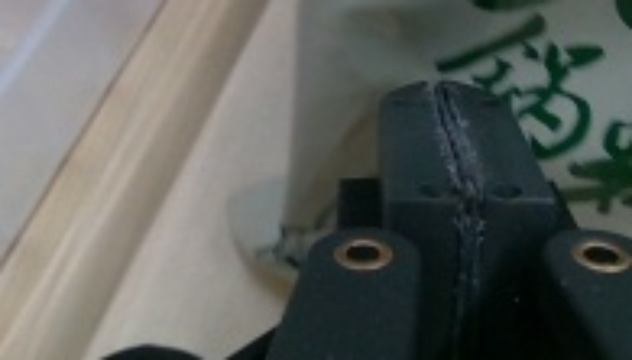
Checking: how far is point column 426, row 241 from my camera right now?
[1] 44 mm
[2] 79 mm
2
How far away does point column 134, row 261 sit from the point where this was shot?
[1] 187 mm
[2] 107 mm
1
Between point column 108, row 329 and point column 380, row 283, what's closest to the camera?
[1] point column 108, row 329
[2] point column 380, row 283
2
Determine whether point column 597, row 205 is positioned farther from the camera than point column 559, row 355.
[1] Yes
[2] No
1
